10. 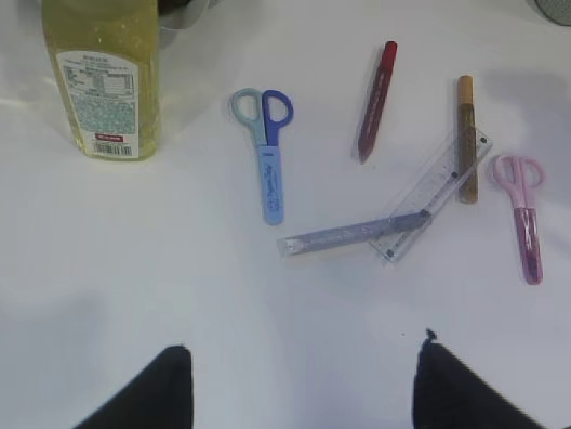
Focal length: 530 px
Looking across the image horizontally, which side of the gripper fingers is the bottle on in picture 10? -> left
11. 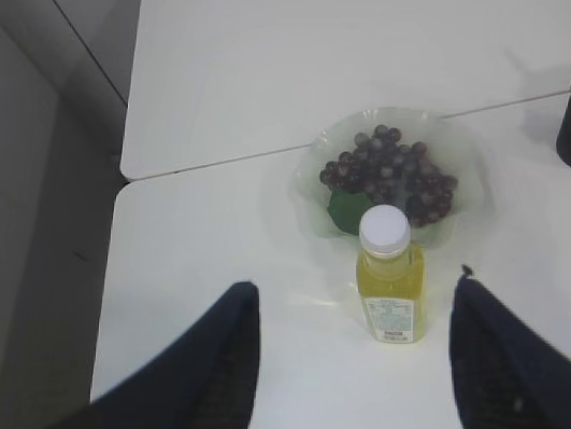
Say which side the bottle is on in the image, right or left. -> right
